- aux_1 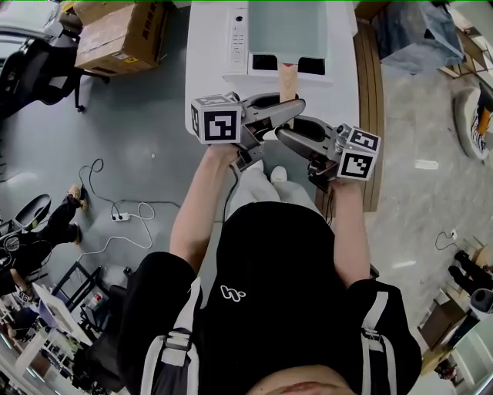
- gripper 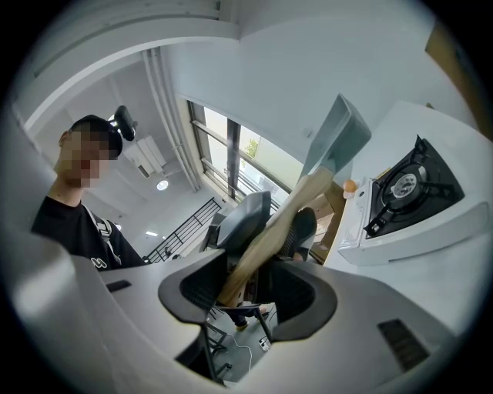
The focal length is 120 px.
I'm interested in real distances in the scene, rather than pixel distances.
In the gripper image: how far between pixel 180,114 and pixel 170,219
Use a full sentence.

In the real scene, pixel 180,114 and pixel 170,219 are separated by 4.72m, point to point.

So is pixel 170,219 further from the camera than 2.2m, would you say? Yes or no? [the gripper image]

yes

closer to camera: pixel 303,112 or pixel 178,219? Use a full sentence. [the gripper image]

Looking at pixel 303,112 and pixel 178,219, what sits nearer the lens is pixel 303,112.

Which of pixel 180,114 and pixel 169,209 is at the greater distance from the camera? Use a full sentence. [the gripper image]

Of the pair pixel 180,114 and pixel 169,209, the one farther out is pixel 169,209.

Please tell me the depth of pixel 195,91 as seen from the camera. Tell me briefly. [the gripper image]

The photo places pixel 195,91 at a depth of 1.71m.

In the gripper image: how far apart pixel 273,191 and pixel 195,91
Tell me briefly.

A string stretched from pixel 273,191 to pixel 195,91 would measure 2.69m.

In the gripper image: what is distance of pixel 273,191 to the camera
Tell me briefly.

The camera sees pixel 273,191 at a depth of 2.69m.

